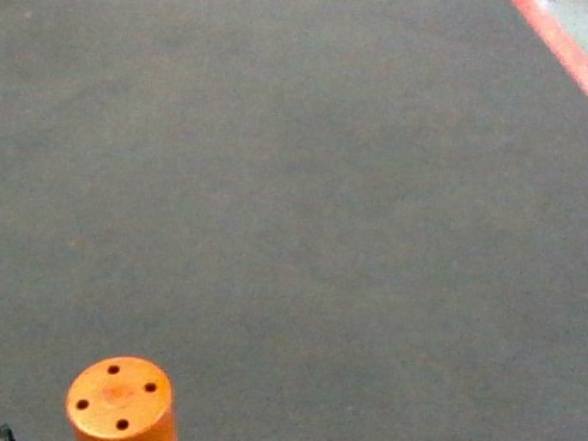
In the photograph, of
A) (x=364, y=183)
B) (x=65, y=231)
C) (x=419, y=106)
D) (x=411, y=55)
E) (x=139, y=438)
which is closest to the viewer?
(x=139, y=438)

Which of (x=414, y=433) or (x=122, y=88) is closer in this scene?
(x=414, y=433)

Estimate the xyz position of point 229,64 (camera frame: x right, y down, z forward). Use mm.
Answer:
(-75, -175, 796)

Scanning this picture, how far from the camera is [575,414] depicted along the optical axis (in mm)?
392

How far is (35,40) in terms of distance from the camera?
83.9cm

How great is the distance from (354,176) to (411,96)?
0.180 m

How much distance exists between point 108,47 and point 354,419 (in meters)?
0.611

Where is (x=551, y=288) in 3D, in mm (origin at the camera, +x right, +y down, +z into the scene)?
(173, 47, 489)

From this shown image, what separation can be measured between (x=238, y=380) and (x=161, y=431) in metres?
0.121

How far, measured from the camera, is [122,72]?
768 millimetres

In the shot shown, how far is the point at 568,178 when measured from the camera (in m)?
0.615

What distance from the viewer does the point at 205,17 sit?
916 mm

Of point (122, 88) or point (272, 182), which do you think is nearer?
point (272, 182)

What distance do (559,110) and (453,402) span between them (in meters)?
0.432

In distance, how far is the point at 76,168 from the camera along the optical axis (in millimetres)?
591

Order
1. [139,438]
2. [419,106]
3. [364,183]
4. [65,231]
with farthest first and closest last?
[419,106] → [364,183] → [65,231] → [139,438]

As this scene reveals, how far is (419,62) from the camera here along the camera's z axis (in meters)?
0.817

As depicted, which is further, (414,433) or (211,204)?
(211,204)

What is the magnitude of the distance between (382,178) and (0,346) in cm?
34.0

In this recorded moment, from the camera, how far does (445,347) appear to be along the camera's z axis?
43.1cm

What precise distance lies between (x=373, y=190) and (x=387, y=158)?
5.8cm

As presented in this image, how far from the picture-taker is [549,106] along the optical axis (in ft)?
2.406

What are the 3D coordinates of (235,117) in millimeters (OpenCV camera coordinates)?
(-60, -101, 688)
